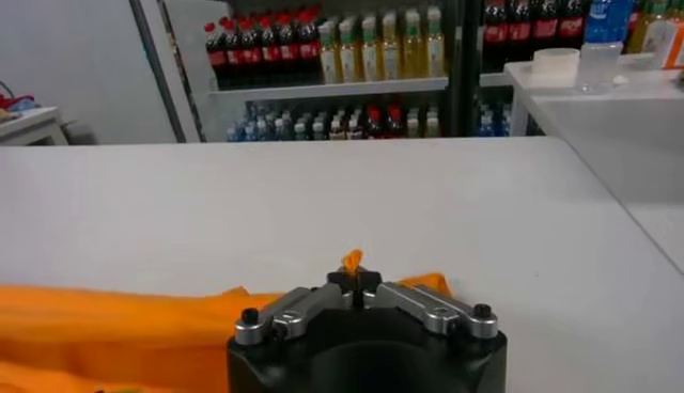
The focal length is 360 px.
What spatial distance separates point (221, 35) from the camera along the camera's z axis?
126.7 cm

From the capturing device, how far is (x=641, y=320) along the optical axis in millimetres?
245

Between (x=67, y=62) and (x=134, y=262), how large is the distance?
2356 mm

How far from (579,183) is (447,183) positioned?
14.8 centimetres

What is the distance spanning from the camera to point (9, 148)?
2.463 feet

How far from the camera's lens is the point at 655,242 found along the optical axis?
311 mm

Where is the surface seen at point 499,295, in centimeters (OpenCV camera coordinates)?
(12.1, 7.5, 27.7)

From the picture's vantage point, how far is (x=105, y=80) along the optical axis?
2.058 metres

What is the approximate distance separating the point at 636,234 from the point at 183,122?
7.288 ft

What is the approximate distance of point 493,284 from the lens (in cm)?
28.7

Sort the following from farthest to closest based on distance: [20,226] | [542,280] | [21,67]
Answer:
[21,67] > [20,226] > [542,280]

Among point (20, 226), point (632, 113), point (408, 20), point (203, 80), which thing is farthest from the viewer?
point (203, 80)

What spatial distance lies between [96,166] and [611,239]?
29.26 inches

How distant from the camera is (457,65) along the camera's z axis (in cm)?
105.8

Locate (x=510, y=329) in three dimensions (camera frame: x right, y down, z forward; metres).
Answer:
(0.117, 0.091, 0.250)

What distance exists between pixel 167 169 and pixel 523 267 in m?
0.525

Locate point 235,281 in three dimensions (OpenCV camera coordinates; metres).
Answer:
(-0.101, 0.074, 0.323)

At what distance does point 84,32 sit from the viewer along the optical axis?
76.21 inches

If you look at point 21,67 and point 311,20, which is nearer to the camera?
point 311,20

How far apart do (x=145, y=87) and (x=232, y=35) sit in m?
1.082

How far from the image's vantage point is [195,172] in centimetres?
54.3

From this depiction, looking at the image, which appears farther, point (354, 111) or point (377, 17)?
point (354, 111)

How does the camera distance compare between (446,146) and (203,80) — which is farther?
(203,80)
